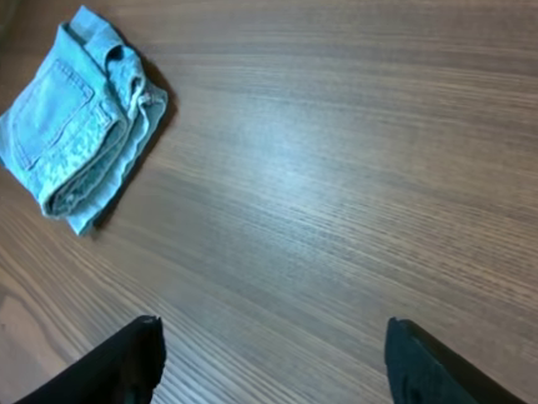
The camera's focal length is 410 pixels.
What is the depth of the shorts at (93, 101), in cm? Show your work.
Real size ≈ 21.2 cm
Edges: (31, 194), (130, 47)
Size in pixels = √((130 - 31)² + (194 - 47)²) = 177 px
Distance = focal length × real size / size in pixels = 410 × 21.2 / 177 = 49.1 cm
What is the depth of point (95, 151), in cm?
44.4
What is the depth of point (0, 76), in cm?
71.1
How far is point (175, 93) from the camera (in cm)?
46.5
